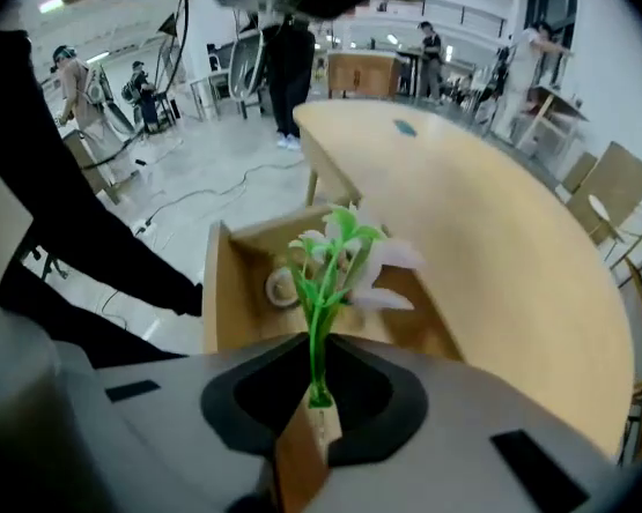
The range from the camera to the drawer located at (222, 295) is 14.5 cm.
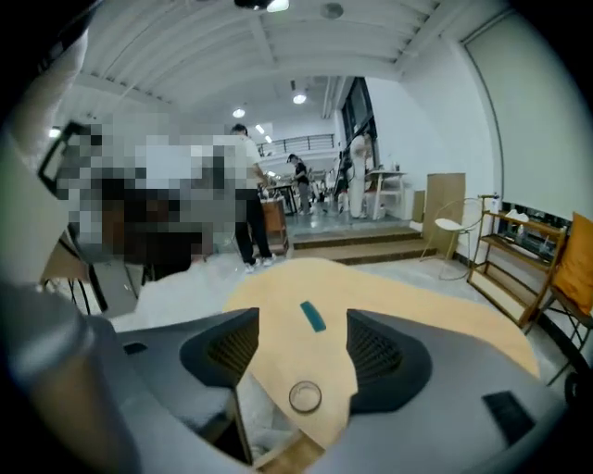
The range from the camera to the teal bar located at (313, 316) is 36.2 cm.
